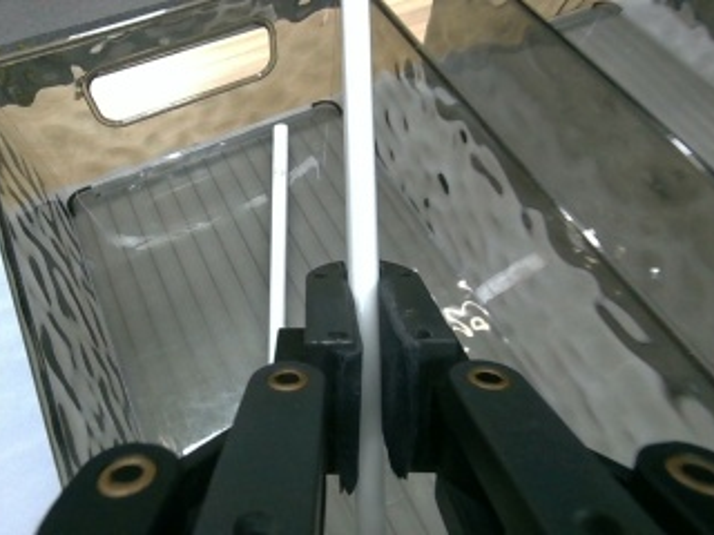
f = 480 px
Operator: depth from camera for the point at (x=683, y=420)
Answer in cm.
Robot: 14.2 centimeters
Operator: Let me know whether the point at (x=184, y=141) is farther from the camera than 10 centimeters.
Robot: yes
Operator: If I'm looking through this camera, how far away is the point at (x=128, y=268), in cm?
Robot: 20.8 centimeters
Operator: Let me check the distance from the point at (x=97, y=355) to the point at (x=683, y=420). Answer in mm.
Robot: 186 millimeters
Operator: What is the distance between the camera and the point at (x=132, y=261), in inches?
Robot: 8.3 inches
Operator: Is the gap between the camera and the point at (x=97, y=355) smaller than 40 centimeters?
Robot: yes
